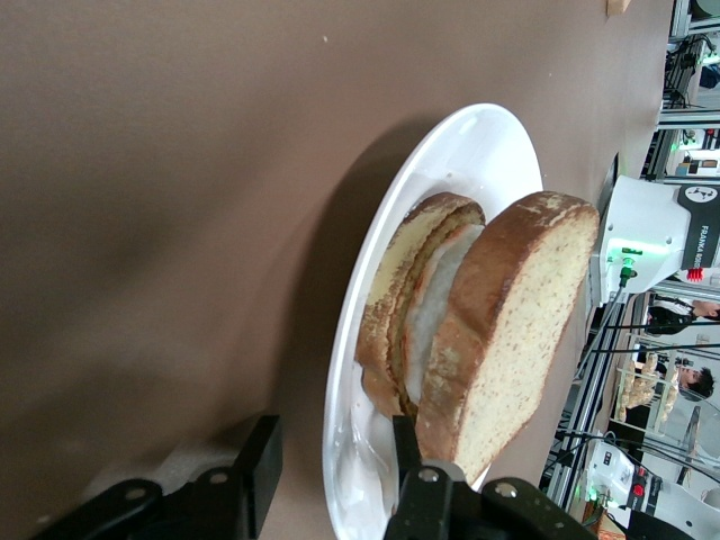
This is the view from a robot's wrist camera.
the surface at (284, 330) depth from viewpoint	15.8 cm
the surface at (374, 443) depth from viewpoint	20.5 cm
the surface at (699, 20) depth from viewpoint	153.3 cm
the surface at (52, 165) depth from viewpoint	9.3 cm
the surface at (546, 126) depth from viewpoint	37.3 cm
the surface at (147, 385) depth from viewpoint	12.0 cm
